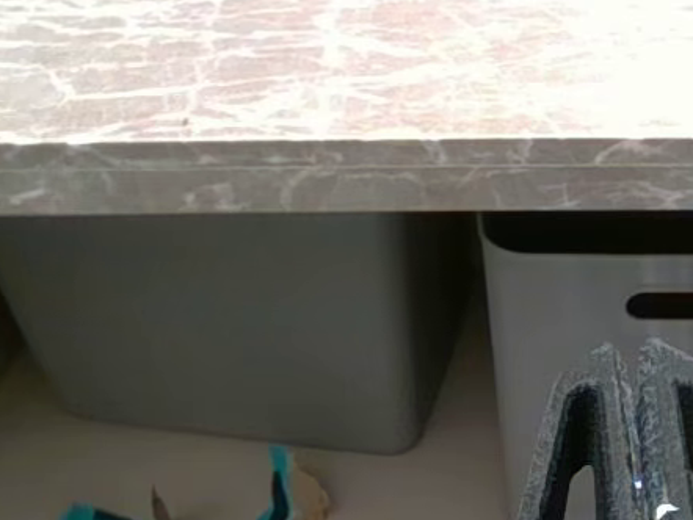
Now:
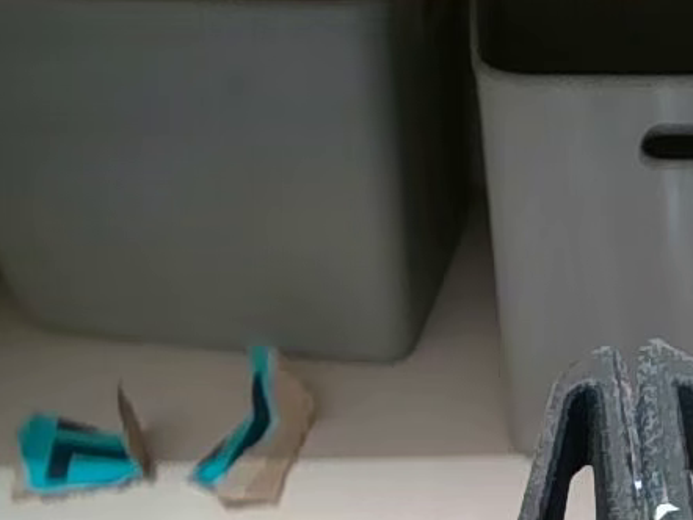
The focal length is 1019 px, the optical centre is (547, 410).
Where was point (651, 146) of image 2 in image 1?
[635, 305]
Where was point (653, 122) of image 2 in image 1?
[637, 288]
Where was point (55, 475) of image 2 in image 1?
out of view
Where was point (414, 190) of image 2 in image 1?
[422, 305]
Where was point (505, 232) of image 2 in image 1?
[505, 372]
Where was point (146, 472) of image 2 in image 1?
out of view
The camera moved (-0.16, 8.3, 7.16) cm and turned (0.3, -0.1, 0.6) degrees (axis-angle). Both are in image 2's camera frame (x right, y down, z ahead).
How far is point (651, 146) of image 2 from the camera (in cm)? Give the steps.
Same point in image 1: (635, 305)
Lens distortion: small
With the camera's turn undone = (635, 305) rotated by (-0.3, 0.1, -0.6) degrees = (636, 309)
Parallax in y = 309 - 146 = 163 px
Pixels from centre = 309 - 410 = -101 px
Depth = (focal length * move down - pixels from centre * move ahead) / parallax = (1019 * 8.3 - (-101) * 7.16) / 163 = (8457.7 - (-723.16)) / 163 = 9180.86 / 163 = 56.3 cm
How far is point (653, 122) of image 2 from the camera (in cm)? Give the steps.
Same point in image 1: (637, 288)
Lens distortion: small
With the camera's turn undone = (637, 288) rotated by (-0.3, 0.1, -0.6) degrees = (637, 292)
Parallax in y = 292 - 122 = 170 px
Pixels from centre = 292 - 410 = -118 px
Depth = (focal length * move down - pixels from centre * move ahead) / parallax = (1019 * 8.3 - (-118) * 7.16) / 170 = (8457.7 - (-844.88)) / 170 = 9302.58 / 170 = 54.7 cm
